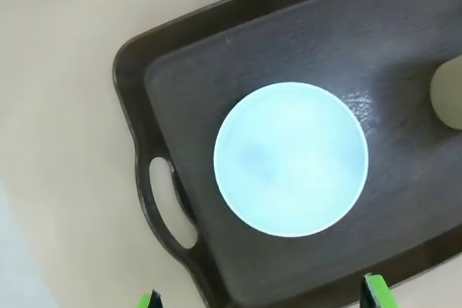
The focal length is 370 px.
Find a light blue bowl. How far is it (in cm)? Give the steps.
Location: (290, 159)
Edge pixels: (213, 160), (368, 160)
Apparent size = 368 − 213 = 155 px
Physical size ≈ 12.9 cm
Depth = focal length × physical size / apparent size = 370 × 12.9 / 155 = 30.8 cm
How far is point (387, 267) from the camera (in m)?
0.344
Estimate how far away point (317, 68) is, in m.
0.314
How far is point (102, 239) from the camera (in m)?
0.325
